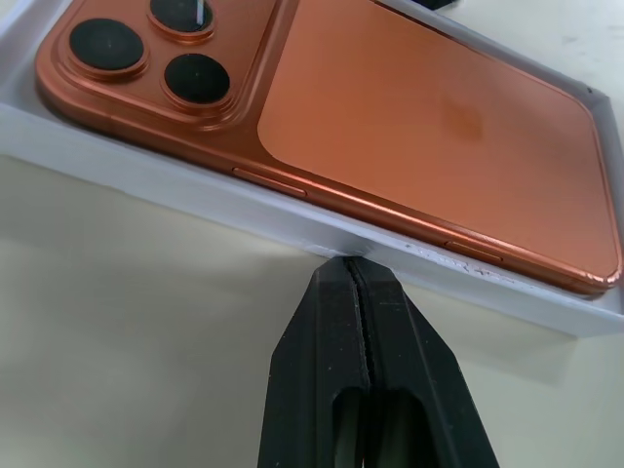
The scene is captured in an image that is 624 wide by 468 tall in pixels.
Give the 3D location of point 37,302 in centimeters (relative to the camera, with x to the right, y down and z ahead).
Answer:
(-5.9, 1.5, 8.2)

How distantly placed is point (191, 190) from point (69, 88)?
3.1 centimetres

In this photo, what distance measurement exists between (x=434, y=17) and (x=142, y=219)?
121mm

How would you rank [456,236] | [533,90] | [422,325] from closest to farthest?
1. [422,325]
2. [456,236]
3. [533,90]

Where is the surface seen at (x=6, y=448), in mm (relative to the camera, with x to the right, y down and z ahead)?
(-58, 41, 73)

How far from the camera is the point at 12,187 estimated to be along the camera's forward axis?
3.42 inches

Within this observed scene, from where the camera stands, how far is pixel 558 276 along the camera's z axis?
9.8 cm

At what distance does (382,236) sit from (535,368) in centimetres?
6.6

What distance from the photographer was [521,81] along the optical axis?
0.439 feet

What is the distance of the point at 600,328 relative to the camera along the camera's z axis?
0.110m

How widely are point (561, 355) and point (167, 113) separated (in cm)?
12.9

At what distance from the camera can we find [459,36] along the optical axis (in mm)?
134

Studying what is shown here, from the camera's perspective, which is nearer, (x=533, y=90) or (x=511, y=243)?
(x=511, y=243)

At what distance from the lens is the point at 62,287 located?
3.31 inches

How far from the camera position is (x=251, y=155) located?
0.275 feet

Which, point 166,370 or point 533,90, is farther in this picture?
point 533,90

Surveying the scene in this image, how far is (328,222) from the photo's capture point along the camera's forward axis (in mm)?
87

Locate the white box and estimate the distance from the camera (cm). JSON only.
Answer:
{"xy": [293, 217], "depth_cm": 8.8}
